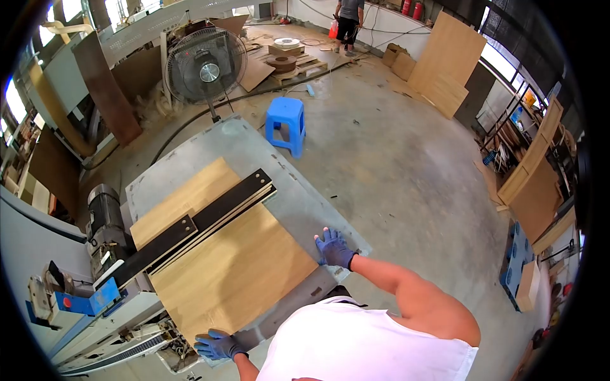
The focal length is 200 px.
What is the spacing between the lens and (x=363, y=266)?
1.595 feet

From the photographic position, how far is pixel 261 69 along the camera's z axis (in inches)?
83.02

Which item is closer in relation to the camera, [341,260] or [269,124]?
[341,260]

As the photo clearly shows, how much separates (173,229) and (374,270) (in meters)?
0.652

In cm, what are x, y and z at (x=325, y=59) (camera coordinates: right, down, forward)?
(52.6, -193.7, 251.7)

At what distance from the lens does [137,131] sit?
176.9 cm

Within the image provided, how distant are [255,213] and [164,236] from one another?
1.201 ft

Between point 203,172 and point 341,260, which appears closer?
point 341,260

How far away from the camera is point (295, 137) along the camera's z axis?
1608 mm

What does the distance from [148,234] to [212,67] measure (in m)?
0.854

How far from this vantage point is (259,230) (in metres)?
0.701

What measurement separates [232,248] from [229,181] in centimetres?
28.4

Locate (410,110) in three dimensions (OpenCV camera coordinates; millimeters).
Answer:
(1699, -1073, 2262)

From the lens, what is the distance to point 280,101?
1.518 metres

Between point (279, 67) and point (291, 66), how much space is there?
0.165 meters

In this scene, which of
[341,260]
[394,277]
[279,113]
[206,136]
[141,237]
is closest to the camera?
[394,277]

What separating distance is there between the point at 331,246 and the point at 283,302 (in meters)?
0.258

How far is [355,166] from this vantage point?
1841mm

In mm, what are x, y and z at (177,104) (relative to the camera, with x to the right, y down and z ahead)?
(-1435, -1020, 2006)

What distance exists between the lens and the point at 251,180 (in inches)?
28.62

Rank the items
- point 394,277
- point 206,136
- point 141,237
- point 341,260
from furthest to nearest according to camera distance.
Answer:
point 206,136
point 141,237
point 341,260
point 394,277

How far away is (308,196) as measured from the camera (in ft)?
2.559

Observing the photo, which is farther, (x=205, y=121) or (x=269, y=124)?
(x=205, y=121)
